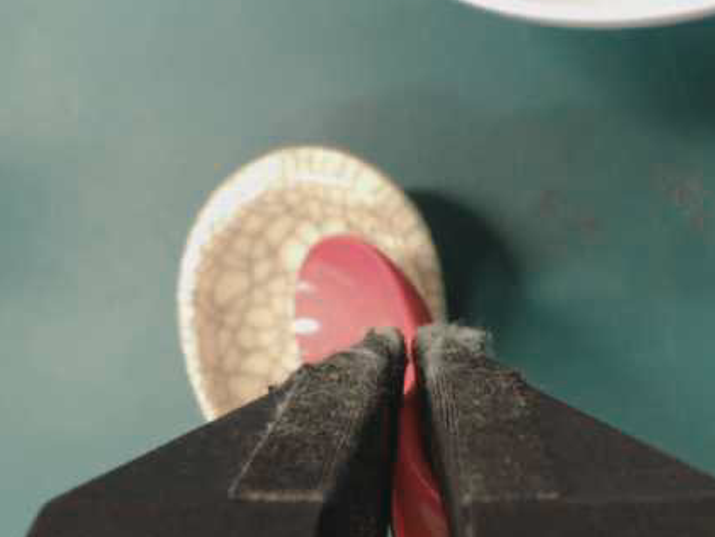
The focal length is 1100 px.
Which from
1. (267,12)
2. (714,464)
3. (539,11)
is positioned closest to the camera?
(539,11)

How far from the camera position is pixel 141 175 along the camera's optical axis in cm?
29.0

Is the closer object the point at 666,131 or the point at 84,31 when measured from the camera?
the point at 666,131

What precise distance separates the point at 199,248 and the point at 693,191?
114 millimetres

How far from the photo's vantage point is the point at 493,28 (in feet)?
0.880

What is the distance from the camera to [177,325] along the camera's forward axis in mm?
282

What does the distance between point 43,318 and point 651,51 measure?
0.550 ft

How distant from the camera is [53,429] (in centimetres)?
28.9

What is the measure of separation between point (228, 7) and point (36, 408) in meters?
0.115

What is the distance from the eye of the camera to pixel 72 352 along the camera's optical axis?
29.0 centimetres

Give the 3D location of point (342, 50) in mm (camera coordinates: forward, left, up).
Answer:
(279, 4, 54)

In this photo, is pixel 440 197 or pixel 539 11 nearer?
pixel 539 11

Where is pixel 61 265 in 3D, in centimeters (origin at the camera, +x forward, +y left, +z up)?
(29.4, 7.7, 0.1)

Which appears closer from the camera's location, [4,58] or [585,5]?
[585,5]

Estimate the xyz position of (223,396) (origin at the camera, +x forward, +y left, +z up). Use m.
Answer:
(0.254, 0.031, -0.029)

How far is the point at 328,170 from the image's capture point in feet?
0.807

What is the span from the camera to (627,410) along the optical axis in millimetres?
248

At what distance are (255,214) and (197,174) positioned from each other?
0.126 ft

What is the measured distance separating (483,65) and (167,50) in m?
0.084

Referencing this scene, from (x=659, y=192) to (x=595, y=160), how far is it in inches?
0.66

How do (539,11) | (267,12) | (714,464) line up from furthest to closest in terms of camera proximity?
1. (267,12)
2. (714,464)
3. (539,11)

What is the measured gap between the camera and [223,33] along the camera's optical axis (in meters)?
0.289

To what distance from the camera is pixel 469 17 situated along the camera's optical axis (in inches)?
10.64
